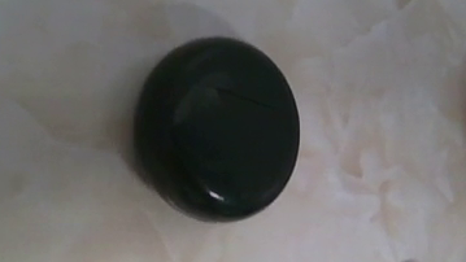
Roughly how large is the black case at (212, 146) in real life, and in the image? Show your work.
Physical size ≈ 4.7 cm
Opposite edges: (193, 215), (242, 41)
Apparent size = √((242 - 193)² + (215 - 41)²) = 181 px
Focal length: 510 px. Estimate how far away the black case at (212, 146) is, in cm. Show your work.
Distance from the camera = focal length × physical size / apparent size = 510 × 4.7 / 181 = 13.2 cm
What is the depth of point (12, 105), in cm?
11.5
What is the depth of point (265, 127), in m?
0.14
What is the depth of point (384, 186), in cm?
20.2
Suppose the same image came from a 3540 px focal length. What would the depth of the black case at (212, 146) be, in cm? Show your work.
Distance from the camera = focal length × physical size / apparent size = 3540 × 4.7 / 181 = 91.9 cm
